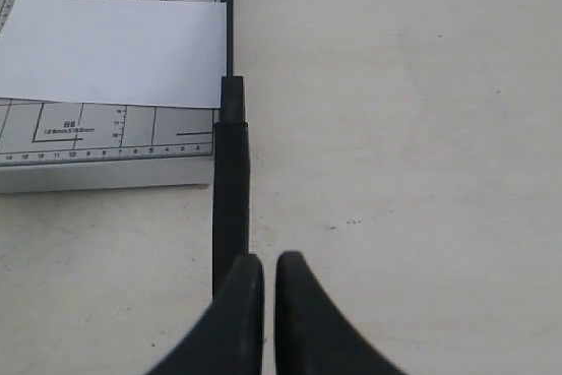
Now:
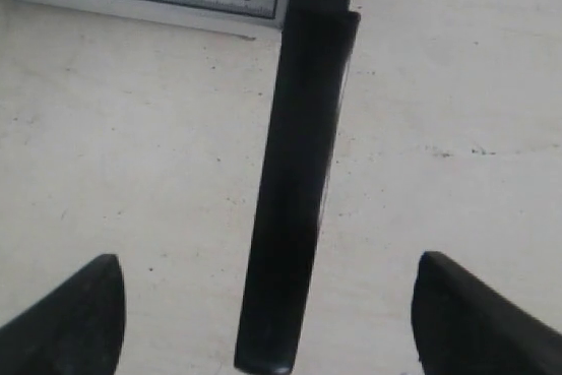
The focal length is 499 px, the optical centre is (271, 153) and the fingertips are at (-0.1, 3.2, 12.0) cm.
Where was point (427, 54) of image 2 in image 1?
[305, 177]
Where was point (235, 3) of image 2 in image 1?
[191, 152]
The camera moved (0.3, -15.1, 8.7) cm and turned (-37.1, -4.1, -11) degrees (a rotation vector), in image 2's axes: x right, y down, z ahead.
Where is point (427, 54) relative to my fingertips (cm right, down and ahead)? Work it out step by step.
In image 1: (305, 177)
Lens distortion: small
Corrected for the turn = (305, 177) rotated by (37.1, 4.1, 11) degrees = (383, -174)
Parallax in y = -174 - 54 = -228 px
Pixels from centre = -174 - 153 = -327 px
Depth = (focal length × move down - pixels from centre × move ahead) / parallax = (499 × (-15.1) - (-327) × 8.7) / (-228) = (-7534.9 - (-2844.9)) / (-228) = -4690 / (-228) = 20.6 cm
Right of the camera = (x - centre x) × depth / focal length = (427 - 271) × 20.6 / 499 = 6.4 cm
Down from the camera = (y - centre y) × depth / focal length = (54 - 153) × 20.6 / 499 = -4.1 cm
Offset = (right, down, depth) - fingertips = (6.4, -4.1, 20.6) - (-0.1, 3.2, 12.0) = (6.5, -7.3, 8.6) cm
Between the fingers? no
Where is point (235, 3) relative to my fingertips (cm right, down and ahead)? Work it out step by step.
In image 1: (191, 152)
Lens distortion: small
Corrected for the turn = (191, 152) rotated by (37.1, 4.1, 11) degrees = (252, -240)
Parallax in y = -240 - 3 = -243 px
Pixels from centre = -240 - 153 = -393 px
Depth = (focal length × move down - pixels from centre × move ahead) / parallax = (499 × (-15.1) - (-393) × 8.7) / (-243) = (-7534.9 - (-3419.1)) / (-243) = -4115.8 / (-243) = 16.9 cm
Right of the camera = (x - centre x) × depth / focal length = (235 - 271) × 16.9 / 499 = -1.2 cm
Down from the camera = (y - centre y) × depth / focal length = (3 - 153) × 16.9 / 499 = -5.1 cm
Offset = (right, down, depth) - fingertips = (-1.2, -5.1, 16.9) - (-0.1, 3.2, 12.0) = (-1.1, -8.3, 4.9) cm
Between the fingers? no
